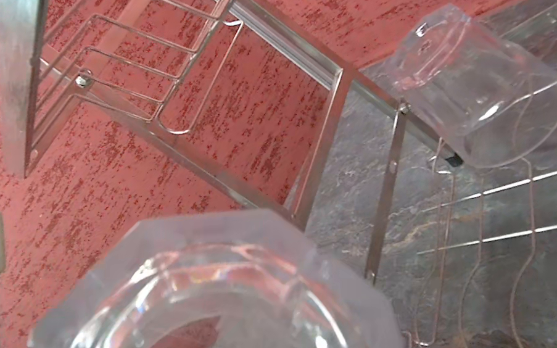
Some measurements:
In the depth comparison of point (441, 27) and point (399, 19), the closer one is point (441, 27).
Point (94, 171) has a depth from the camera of 65 cm.
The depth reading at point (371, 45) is 74 cm.
